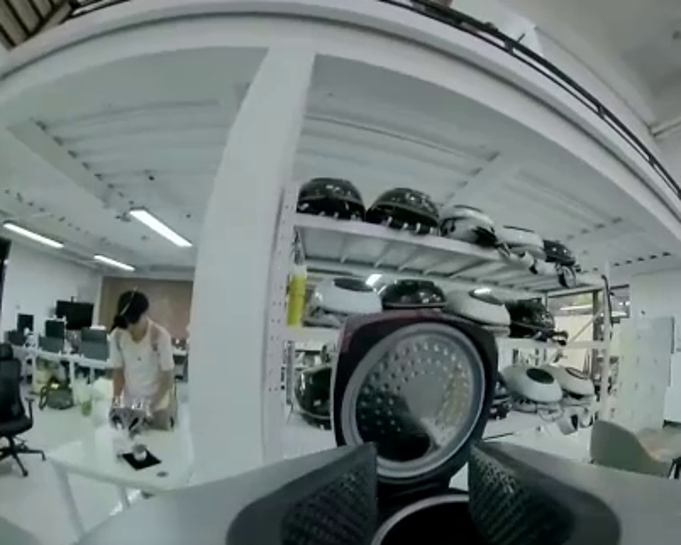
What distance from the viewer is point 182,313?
5.984 meters

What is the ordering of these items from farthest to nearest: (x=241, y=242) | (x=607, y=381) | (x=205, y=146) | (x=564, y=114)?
(x=205, y=146) → (x=564, y=114) → (x=607, y=381) → (x=241, y=242)

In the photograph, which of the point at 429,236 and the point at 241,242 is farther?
the point at 429,236

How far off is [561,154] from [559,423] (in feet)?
5.610

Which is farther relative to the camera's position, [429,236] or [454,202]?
[454,202]

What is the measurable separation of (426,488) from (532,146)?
188.1 centimetres

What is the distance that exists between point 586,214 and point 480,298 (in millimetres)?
2450

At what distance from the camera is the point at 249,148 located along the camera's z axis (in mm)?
942

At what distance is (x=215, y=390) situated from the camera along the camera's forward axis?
0.779 m

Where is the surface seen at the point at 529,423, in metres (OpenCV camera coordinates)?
(0.936, 0.767, 0.919)

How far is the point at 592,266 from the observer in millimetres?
3499

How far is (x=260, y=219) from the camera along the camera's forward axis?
897 millimetres

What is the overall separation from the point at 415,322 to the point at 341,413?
5.88 inches

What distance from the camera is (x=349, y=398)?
0.292m

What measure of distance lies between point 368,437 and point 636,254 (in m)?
5.246

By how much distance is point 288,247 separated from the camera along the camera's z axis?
0.998 m

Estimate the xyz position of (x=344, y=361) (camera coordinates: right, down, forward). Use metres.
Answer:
(0.002, 0.101, 0.286)

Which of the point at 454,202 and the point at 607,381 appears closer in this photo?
the point at 607,381

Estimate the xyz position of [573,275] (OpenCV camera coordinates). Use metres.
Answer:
(1.258, -0.043, 1.049)

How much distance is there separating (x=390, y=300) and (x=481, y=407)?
2.515ft

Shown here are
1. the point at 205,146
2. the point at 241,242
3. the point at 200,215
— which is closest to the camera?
the point at 241,242

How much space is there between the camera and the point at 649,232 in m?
1.532

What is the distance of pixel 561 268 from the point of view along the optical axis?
1.084 m
